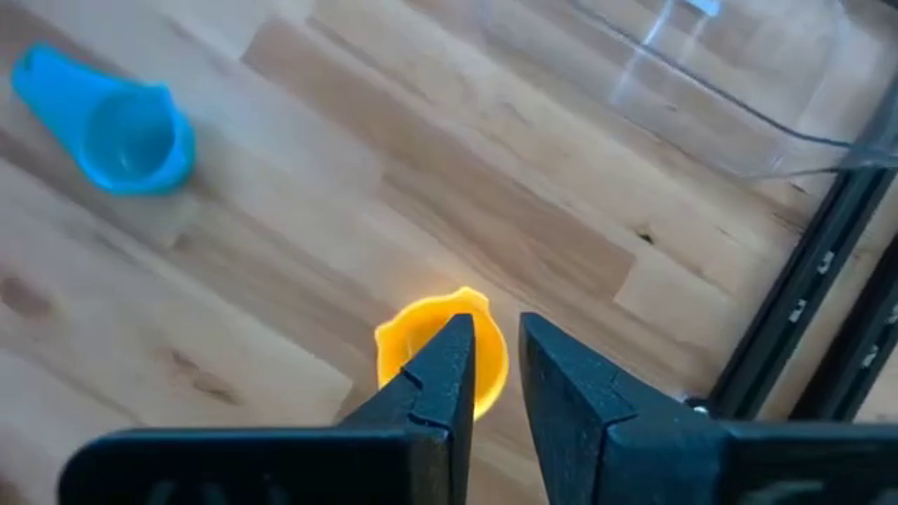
Quick one: tapping the yellow cup at [407, 331] to move it nearer the blue measuring cup at [114, 118]. right or left side, as seen in the image? Answer: right
From the camera's view, to catch the blue measuring cup at [114, 118] before it topples sideways into the yellow cup at [407, 331], put the support on its left or right side? Answer: right
